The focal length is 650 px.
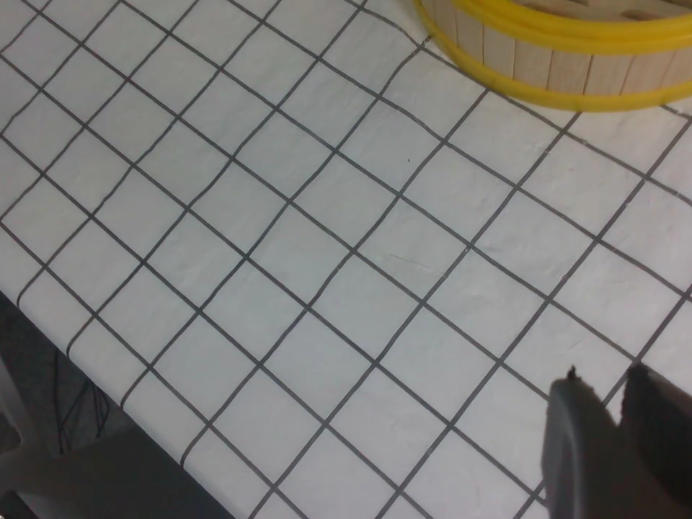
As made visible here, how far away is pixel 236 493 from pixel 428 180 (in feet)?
0.626

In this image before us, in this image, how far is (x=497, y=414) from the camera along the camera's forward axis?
1.020ft

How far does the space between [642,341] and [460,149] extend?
0.438ft

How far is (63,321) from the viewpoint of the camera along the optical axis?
37.8cm

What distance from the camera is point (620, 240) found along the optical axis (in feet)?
1.057

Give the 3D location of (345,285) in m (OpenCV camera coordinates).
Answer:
(0.000, 0.014, 0.347)

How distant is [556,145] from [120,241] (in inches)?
9.86

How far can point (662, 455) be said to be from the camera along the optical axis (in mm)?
90

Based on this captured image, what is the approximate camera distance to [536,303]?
1.057 feet

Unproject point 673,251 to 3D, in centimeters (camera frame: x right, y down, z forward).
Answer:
(15.7, -0.4, 31.5)

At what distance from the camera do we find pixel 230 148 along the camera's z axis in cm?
38.8

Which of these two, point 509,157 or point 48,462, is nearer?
point 509,157

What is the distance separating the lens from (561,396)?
10.1 cm

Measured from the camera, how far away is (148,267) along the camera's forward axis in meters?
0.376

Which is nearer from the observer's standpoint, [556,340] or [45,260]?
[556,340]

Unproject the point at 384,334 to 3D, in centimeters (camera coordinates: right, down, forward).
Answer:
(2.0, 3.8, 33.4)

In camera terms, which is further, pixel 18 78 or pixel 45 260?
pixel 18 78

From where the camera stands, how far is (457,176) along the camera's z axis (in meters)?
0.351

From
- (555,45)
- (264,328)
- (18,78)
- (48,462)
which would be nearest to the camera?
(555,45)

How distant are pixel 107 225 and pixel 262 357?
0.424 feet

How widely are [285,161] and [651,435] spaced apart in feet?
1.000

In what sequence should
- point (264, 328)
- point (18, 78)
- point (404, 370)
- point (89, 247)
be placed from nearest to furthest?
point (404, 370) → point (264, 328) → point (89, 247) → point (18, 78)

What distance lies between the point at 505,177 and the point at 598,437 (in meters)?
0.268
